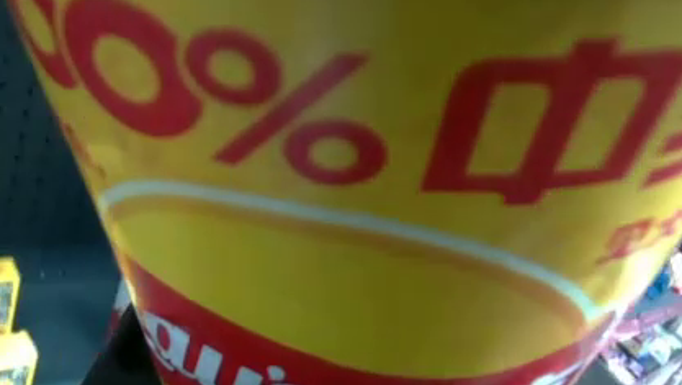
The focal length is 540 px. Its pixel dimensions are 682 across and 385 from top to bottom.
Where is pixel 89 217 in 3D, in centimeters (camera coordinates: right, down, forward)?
(-28.5, 2.7, 58.3)

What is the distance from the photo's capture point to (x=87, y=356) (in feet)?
1.68

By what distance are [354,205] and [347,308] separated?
11 mm

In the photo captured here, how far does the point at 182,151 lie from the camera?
0.04 metres

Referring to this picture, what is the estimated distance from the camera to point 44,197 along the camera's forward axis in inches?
21.45

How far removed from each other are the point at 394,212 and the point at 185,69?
0.02 metres

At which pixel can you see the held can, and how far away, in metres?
(344, 261), 0.046 metres

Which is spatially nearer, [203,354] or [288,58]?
[288,58]

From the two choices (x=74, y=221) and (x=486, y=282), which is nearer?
(x=486, y=282)

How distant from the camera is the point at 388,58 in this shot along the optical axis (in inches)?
1.44

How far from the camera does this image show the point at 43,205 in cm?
54.7

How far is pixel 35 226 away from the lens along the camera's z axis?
1.812ft

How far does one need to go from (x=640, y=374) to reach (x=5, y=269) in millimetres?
1833

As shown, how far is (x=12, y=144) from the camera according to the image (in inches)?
19.76

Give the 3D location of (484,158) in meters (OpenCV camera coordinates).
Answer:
(0.010, -0.002, 0.041)

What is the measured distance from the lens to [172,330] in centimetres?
5.8

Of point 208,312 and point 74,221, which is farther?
point 74,221
